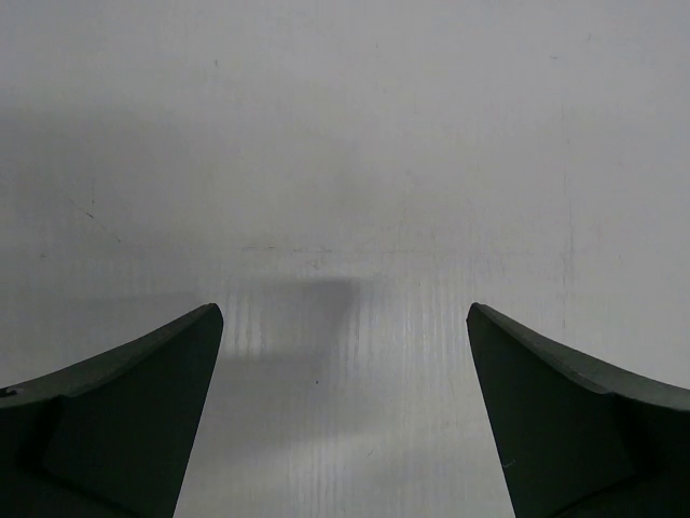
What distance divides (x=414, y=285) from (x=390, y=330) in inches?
0.98

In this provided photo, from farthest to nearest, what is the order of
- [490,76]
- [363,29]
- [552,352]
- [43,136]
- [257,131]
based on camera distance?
[490,76] → [363,29] → [257,131] → [43,136] → [552,352]

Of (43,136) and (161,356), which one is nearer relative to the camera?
(161,356)

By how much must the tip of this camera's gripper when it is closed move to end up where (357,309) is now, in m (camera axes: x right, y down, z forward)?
(0.006, 0.002, 0.042)

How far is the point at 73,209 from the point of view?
0.487 feet

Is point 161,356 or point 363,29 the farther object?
point 363,29

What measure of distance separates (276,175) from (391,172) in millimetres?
56

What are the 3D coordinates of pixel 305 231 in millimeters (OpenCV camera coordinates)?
(-18, -15, 183)

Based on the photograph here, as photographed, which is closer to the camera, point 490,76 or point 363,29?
point 363,29

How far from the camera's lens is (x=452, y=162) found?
215 mm

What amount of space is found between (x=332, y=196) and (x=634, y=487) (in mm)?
148

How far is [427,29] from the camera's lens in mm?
212

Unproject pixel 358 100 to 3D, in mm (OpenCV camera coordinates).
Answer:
(5, -76, 195)

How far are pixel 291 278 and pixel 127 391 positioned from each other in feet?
0.32

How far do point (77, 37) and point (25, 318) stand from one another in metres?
0.10

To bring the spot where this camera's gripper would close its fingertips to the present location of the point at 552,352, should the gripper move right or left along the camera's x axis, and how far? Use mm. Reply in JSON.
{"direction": "right", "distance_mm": 49}

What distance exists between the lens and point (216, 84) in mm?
170

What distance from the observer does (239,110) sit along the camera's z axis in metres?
0.17

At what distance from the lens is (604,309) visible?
25.8 cm

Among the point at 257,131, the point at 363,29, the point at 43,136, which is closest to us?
the point at 43,136

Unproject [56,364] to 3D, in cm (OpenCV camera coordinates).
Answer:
(-10.1, 3.4, 14.5)

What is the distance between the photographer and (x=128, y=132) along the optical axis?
15.6 cm

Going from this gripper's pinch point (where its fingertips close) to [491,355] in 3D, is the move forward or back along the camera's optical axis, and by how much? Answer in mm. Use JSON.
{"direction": "back", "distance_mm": 21}

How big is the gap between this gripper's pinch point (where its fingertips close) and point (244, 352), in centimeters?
4.9

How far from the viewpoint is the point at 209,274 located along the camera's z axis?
166 mm

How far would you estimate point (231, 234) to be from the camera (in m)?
0.17

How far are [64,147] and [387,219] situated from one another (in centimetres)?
13.1
